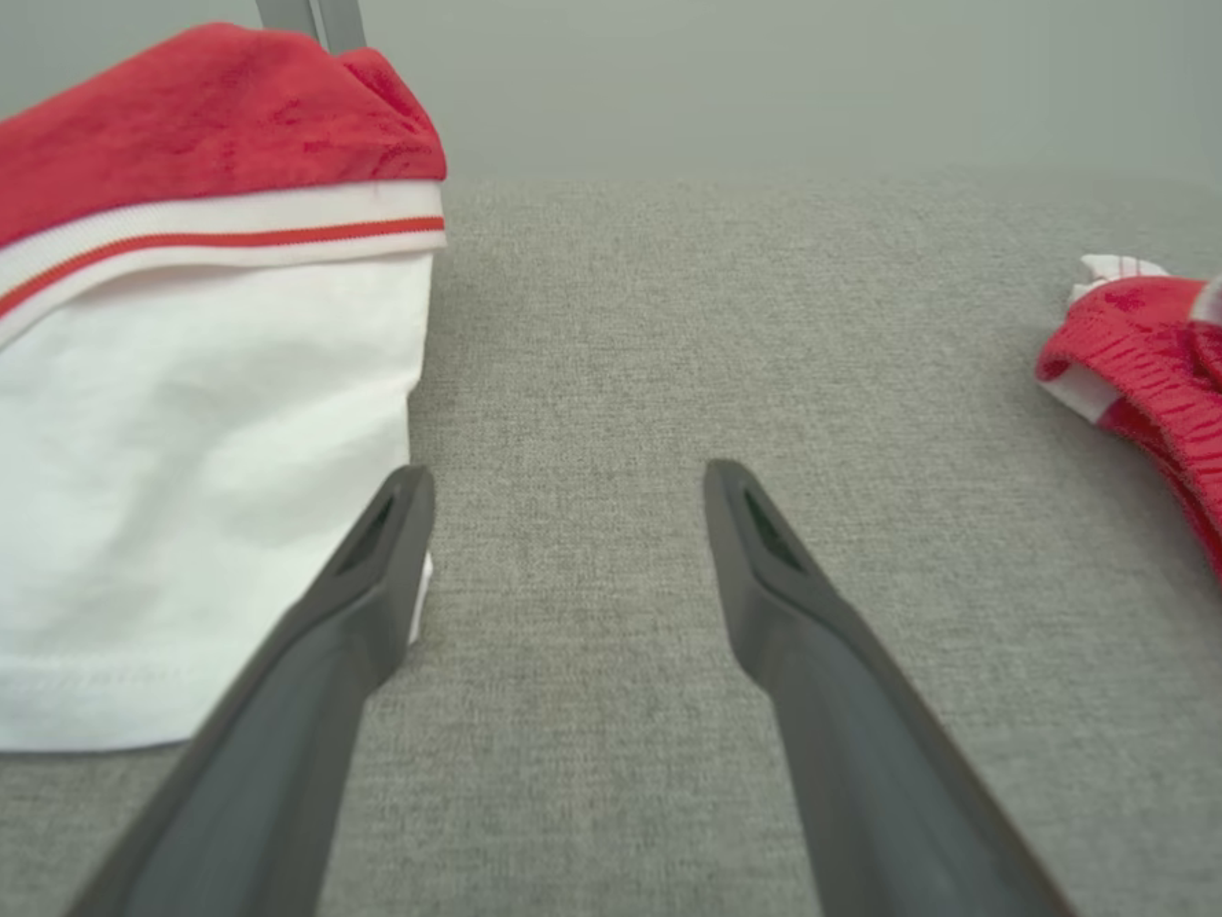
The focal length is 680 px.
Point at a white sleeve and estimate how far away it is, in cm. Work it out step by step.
Position in the image: (74, 514)
Edge pixels: (91, 292), (124, 747)
Apparent size = sqrt((124 - 91)^2 + (747 - 292)^2) = 456 px
True size ≈ 9.0 cm
Distance = focal length * true size / apparent size = 680 * 9.0 / 456 = 13.4 cm
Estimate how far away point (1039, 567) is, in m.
0.152
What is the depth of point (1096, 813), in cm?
11.8
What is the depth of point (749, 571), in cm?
8.6
